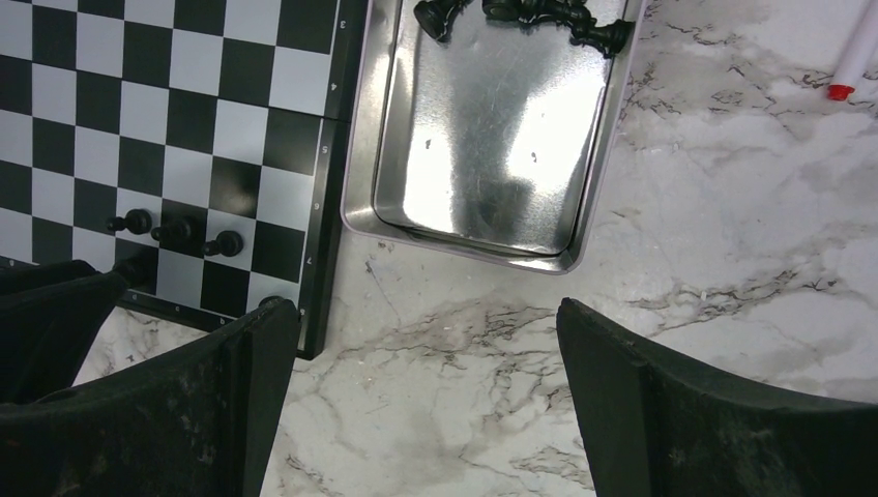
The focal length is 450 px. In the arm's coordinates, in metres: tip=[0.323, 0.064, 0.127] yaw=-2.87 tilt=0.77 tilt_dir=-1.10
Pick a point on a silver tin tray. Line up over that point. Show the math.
Silver tin tray: at (486, 113)
Going straight down, the gripper lands at: (470, 260)
Gap right in the image ≈ 0.009 m
Gap up in the image ≈ 0.081 m
Image right, in the arm's axes = (cos(yaw), sin(yaw)) = (cos(-2.87), sin(-2.87)) = (-0.963, -0.268)
Image up, in the arm's axes = (-sin(yaw), cos(yaw)) = (0.268, -0.963)
Move = gap right * image right + gap up * image up = 0.009 * (-0.963, -0.268) + 0.081 * (0.268, -0.963) = (0.013, -0.080) m
Goal = tip + move = (0.323, 0.064) + (0.013, -0.080) = (0.336, -0.016) m
Distance to move = sqrt(0.013^2 + (-0.080)^2) = 0.081 m
Already lined up (within 0.02 m)? 0.081 >= 0.02, so no
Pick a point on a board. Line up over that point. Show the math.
Board: at (178, 98)
Going straight down, the gripper lands at: (470, 260)
Gap right in the image ≈ -0.166 m
Gap up in the image ≈ 0.095 m
Image right, in the arm's axes = (cos(yaw), sin(yaw)) = (cos(-2.87), sin(-2.87)) = (-0.963, -0.268)
Image up, in the arm's axes = (-sin(yaw), cos(yaw)) = (0.268, -0.963)
Move = gap right * image right + gap up * image up = -0.166 * (-0.963, -0.268) + 0.095 * (0.268, -0.963) = (0.185, -0.047) m
Goal = tip + move = (0.323, 0.064) + (0.185, -0.047) = (0.508, 0.017) m
Distance to move = sqrt(0.185^2 + (-0.047)^2) = 0.191 m
Already lined up (within 0.02 m)? 0.191 >= 0.02, so no
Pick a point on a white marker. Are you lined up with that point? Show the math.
White marker: at (854, 49)
Going straight down, the gripper lands at: (470, 260)
Gap right in the image ≈ 0.178 m
Gap up in the image ≈ 0.101 m
Image right, in the arm's axes = (cos(yaw), sin(yaw)) = (cos(-2.87), sin(-2.87)) = (-0.963, -0.268)
Image up, in the arm's axes = (-sin(yaw), cos(yaw)) = (0.268, -0.963)
Move = gap right * image right + gap up * image up = 0.178 * (-0.963, -0.268) + 0.101 * (0.268, -0.963) = (-0.144, -0.145) m
Goal = tip + move = (0.323, 0.064) + (-0.144, -0.145) = (0.179, -0.081) m
Distance to move = sqrt((-0.144)^2 + (-0.145)^2) = 0.204 m
Lined up (within 0.02 m)? 0.204 >= 0.02, so no
